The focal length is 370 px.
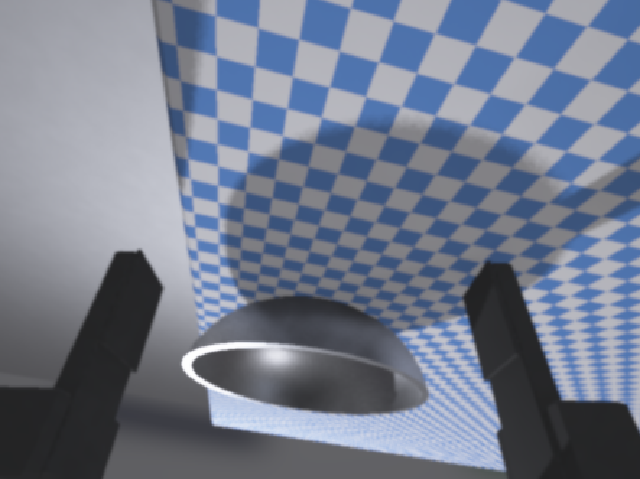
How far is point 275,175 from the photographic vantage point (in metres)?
0.10

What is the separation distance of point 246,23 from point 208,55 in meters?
0.01

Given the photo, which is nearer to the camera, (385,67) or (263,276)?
(385,67)

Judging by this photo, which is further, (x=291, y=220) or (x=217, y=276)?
(x=217, y=276)

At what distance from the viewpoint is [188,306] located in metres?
1.88

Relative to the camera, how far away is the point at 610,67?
2.70 inches

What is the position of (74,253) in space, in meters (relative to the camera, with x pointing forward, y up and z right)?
(1.557, -0.057, -1.032)

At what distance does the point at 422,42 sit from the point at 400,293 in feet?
0.33

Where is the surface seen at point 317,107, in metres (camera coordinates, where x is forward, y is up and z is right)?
(0.084, 0.030, -0.001)

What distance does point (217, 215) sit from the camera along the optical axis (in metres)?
0.12

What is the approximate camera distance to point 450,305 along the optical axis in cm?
15.4

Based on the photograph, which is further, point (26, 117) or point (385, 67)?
point (26, 117)

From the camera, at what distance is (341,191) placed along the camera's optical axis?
0.345 ft

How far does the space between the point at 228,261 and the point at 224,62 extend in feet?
0.28

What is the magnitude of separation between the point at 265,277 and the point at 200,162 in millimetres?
64

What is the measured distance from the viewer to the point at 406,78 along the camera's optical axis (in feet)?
0.25

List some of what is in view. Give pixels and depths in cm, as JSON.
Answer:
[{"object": "bowl", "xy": [308, 370], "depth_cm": 20.6}]

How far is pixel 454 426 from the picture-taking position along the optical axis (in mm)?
347
